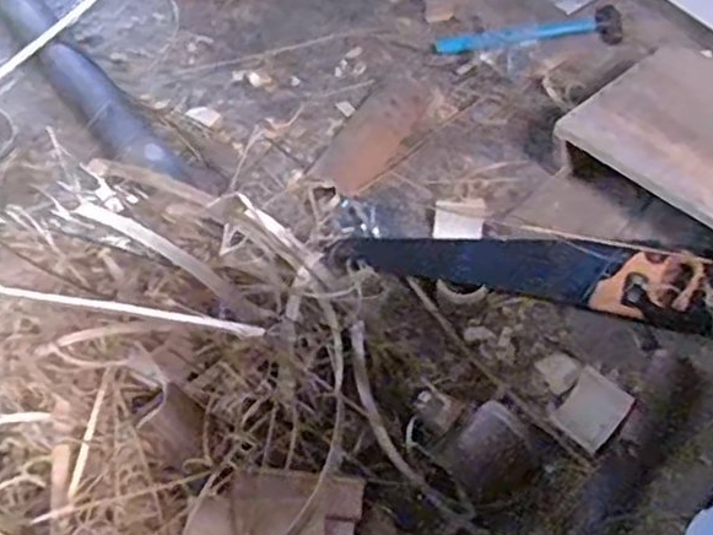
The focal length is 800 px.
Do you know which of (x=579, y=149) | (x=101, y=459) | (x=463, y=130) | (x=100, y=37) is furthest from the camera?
(x=100, y=37)

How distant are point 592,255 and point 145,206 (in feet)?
1.654

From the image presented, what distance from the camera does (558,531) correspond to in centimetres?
75.5

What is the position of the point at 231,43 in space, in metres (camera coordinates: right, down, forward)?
(-0.202, -0.362, 1.300)

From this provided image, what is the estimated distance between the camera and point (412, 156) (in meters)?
1.116

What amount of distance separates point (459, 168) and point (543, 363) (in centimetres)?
33.0

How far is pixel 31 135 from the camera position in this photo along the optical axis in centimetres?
120.8

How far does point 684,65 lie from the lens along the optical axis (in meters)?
0.991

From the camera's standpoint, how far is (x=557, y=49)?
1.178m

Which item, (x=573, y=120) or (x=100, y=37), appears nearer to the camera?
(x=573, y=120)

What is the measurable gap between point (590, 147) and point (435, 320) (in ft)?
0.924

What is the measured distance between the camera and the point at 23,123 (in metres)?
1.220

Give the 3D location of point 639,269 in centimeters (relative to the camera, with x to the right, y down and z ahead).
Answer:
(32.2, 0.2, 89.9)

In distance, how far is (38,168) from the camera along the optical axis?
115.8 centimetres

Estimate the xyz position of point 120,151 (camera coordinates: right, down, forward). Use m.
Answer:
(-0.315, -0.155, 1.076)

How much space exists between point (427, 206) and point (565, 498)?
0.424 metres

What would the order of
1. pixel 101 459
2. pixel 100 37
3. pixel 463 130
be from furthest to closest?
pixel 100 37
pixel 463 130
pixel 101 459

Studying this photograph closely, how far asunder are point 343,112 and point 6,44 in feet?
1.837

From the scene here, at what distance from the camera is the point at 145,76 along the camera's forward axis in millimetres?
1263

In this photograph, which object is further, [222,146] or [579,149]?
[222,146]

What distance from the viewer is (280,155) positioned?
1130mm

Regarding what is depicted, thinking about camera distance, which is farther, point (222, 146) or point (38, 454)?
point (222, 146)

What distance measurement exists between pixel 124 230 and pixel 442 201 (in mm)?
431
